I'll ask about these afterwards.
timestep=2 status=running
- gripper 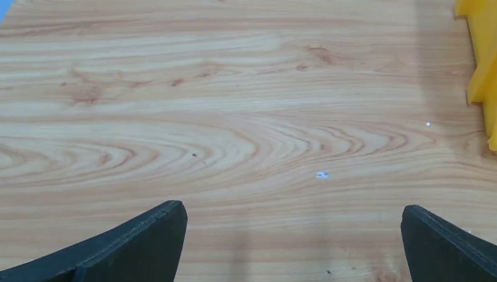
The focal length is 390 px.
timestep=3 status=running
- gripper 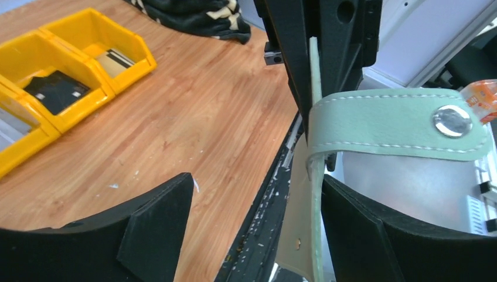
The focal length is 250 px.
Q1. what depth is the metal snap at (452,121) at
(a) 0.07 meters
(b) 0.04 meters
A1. a

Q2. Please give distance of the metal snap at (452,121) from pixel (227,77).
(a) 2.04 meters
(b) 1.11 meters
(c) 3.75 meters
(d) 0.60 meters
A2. d

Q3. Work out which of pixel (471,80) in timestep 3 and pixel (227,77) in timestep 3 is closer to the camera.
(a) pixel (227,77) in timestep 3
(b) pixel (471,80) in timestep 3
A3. a

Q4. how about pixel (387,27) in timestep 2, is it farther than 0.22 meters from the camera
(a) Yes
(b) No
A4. a

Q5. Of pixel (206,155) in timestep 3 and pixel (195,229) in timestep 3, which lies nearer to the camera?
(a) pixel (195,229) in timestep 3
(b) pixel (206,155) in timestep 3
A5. a

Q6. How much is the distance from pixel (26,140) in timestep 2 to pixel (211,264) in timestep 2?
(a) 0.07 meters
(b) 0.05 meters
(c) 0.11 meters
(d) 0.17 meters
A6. d

